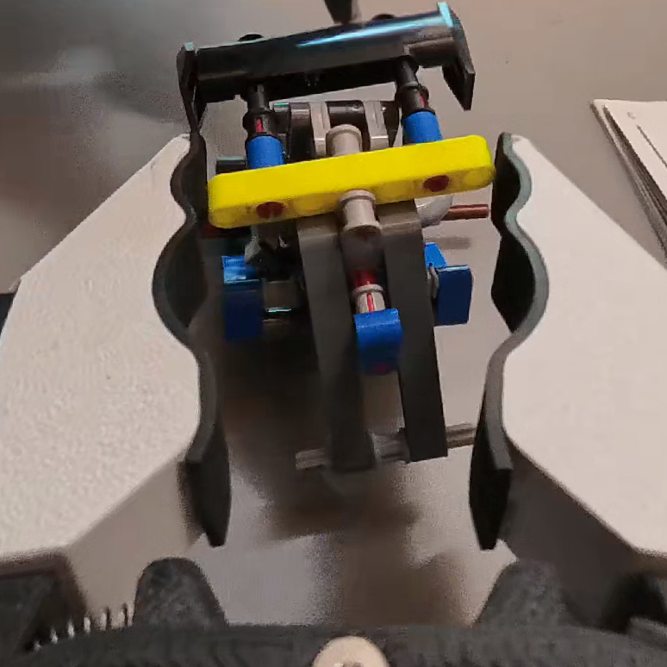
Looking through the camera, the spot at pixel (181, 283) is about 10 centimeters away.
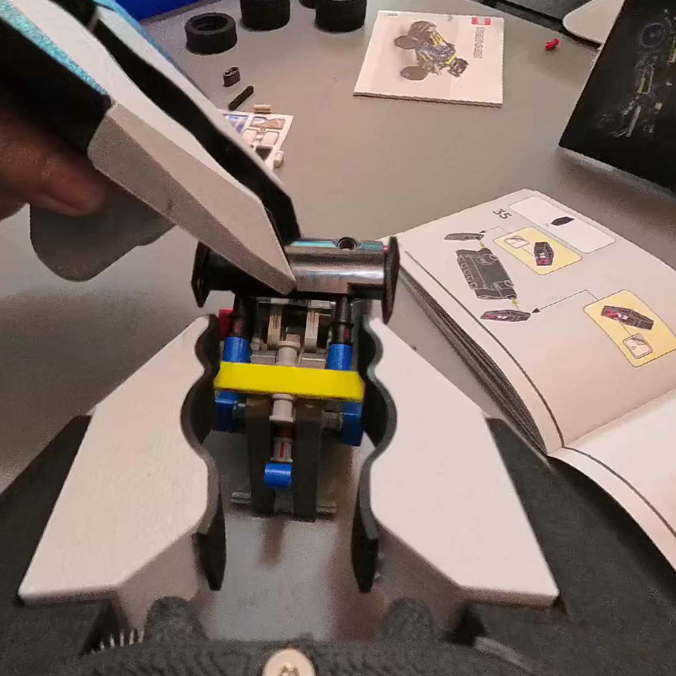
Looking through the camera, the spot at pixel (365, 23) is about 42 centimeters away.
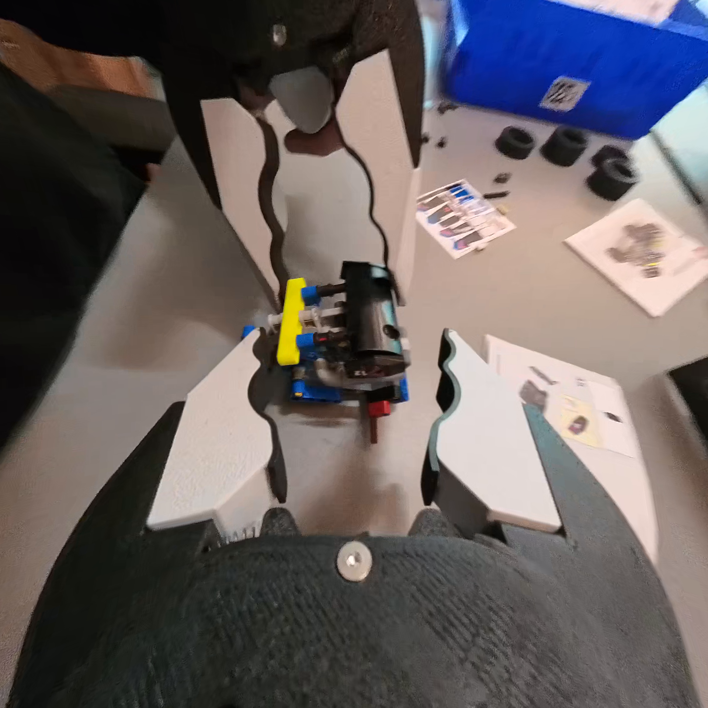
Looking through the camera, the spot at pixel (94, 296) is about 21 centimeters away.
